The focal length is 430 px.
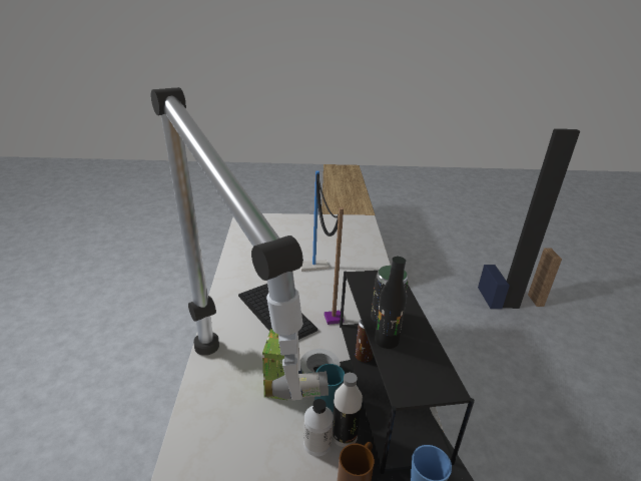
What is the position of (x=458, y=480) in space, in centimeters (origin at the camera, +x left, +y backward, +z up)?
(-31.2, -97.1, -54.3)

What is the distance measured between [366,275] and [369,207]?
153.2 cm

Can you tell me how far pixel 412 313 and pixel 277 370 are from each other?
38.0 centimetres

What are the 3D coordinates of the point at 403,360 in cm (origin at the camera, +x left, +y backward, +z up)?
(-19.0, -98.9, -27.6)

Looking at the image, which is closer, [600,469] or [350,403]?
[350,403]

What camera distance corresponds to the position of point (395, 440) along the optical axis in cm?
104.2

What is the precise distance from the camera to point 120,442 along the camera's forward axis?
6.683 feet

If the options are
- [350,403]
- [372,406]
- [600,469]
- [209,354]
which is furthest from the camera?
[600,469]

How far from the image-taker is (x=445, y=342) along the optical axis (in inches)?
106.78

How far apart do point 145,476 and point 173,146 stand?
5.280 feet

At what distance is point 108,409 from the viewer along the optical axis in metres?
2.19

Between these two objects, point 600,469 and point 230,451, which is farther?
point 600,469

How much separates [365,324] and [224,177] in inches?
21.33

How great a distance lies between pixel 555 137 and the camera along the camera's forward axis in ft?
7.92

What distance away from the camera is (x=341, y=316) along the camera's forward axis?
1373 millimetres

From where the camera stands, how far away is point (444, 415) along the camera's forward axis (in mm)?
2237

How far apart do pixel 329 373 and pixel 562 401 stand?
1.86m

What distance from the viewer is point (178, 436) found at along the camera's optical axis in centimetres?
104.0

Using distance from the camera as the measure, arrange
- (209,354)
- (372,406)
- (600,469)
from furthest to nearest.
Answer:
(600,469) > (209,354) > (372,406)

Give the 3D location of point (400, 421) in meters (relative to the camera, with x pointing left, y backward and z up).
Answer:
(-0.202, -1.089, -0.459)

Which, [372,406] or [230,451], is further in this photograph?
[372,406]

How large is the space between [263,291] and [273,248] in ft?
2.98

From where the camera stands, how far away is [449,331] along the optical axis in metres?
2.80
